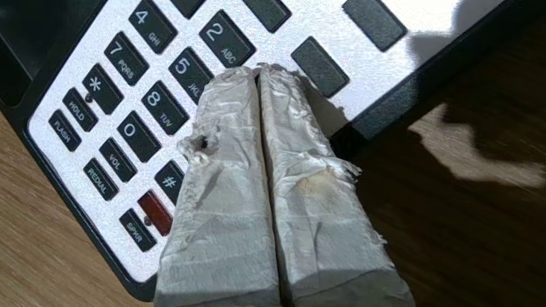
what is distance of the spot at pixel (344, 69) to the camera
116 mm, roughly.
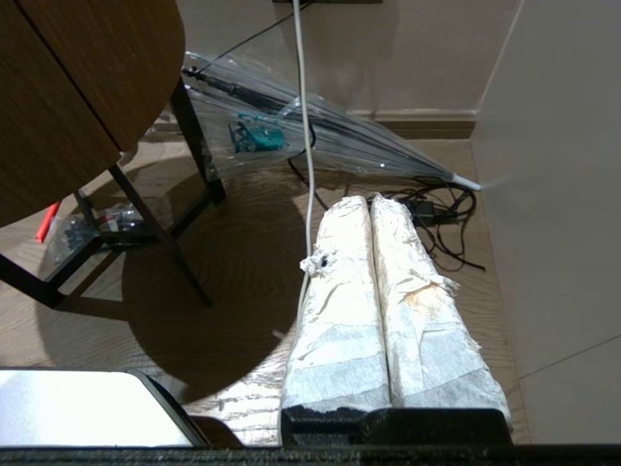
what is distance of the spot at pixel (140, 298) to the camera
768 mm, roughly.
